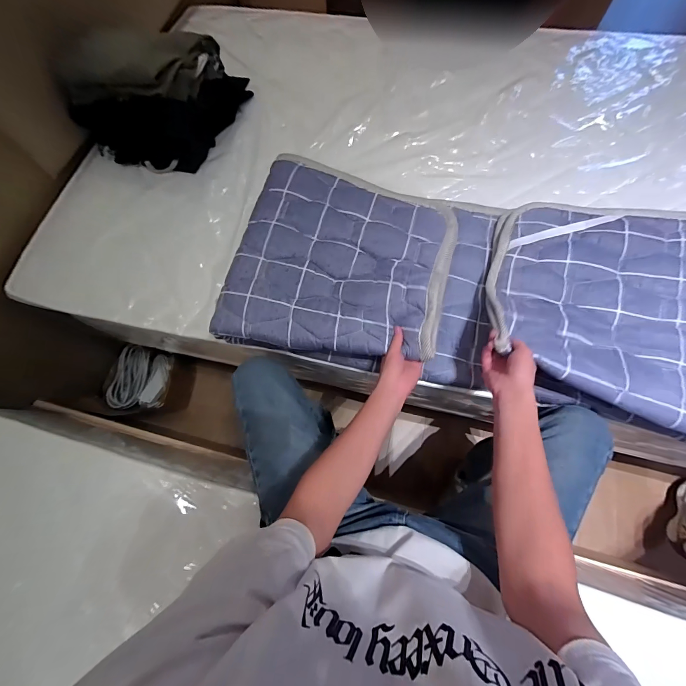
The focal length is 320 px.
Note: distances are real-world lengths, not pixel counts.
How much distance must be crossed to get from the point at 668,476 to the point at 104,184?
1.76m

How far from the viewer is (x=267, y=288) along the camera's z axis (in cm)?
62.8

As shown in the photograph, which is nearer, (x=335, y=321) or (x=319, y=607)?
(x=319, y=607)

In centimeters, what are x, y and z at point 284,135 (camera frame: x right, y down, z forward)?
(-15.7, -55.8, 86.2)

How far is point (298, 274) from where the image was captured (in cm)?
63.6

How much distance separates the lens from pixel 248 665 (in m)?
0.20

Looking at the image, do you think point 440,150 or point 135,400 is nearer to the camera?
point 440,150

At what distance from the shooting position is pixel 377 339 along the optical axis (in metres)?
0.58

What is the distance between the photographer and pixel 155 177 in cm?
83.9

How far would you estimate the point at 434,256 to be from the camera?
2.125 ft

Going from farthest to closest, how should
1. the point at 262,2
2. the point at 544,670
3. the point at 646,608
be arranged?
the point at 262,2 > the point at 646,608 > the point at 544,670

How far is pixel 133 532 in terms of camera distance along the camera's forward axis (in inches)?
22.98

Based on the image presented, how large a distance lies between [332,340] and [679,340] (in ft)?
1.93

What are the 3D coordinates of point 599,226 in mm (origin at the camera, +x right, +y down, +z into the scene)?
(496, -225, 623)

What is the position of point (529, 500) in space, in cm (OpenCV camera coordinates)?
(22.1, 18.7, 38.1)

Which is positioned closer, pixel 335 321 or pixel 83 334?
pixel 335 321

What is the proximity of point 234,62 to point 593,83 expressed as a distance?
1009 millimetres

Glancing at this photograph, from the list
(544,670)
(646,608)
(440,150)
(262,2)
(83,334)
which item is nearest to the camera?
(544,670)

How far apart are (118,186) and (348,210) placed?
613mm

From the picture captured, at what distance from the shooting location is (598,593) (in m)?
0.55

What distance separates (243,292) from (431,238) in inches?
15.47

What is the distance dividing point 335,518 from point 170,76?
36.99 inches

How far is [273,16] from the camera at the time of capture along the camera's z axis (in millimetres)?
1099
